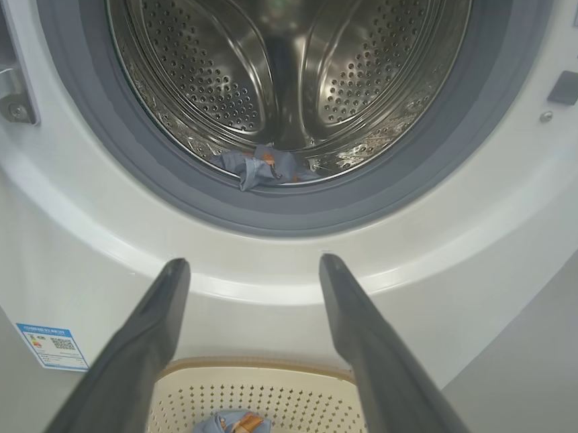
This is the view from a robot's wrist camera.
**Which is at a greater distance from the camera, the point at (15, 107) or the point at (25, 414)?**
the point at (25, 414)

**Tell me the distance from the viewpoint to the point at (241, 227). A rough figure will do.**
about 30 cm

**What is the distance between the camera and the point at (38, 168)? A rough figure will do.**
about 25 cm

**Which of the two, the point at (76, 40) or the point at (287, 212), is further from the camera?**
the point at (287, 212)

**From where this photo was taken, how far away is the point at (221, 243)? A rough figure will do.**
about 31 cm

